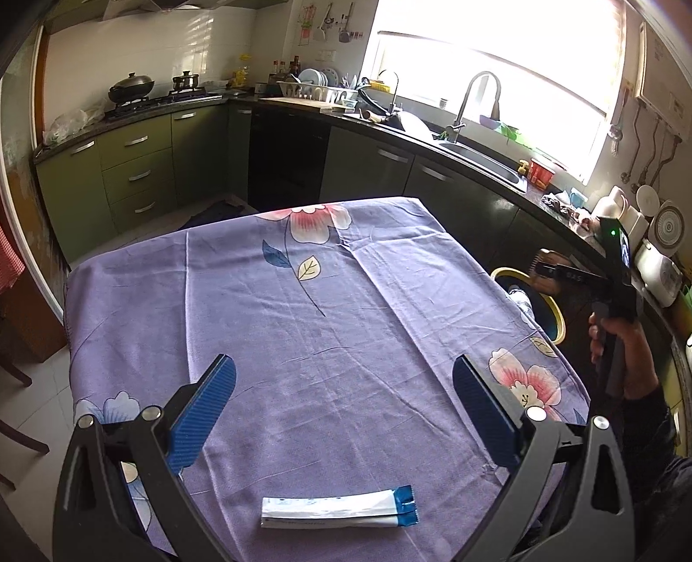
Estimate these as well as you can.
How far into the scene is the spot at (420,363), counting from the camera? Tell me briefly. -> Around 28.3 cm.
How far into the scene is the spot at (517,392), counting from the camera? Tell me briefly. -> Around 27.0 cm.
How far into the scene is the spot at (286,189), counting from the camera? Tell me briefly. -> Around 136.1 cm.
